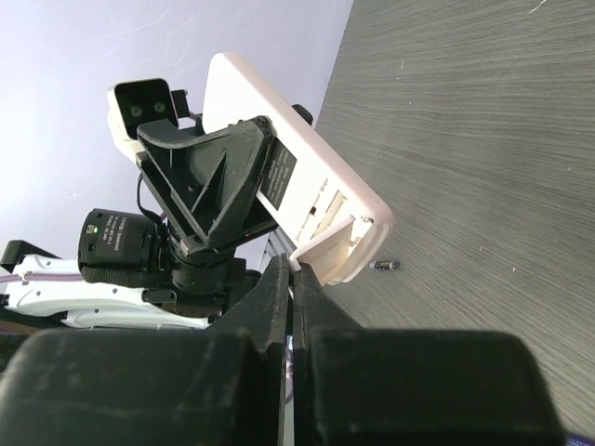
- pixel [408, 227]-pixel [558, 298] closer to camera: Pixel [558, 298].
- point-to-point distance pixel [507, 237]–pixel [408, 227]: 0.12 m.
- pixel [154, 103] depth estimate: 0.28 m.
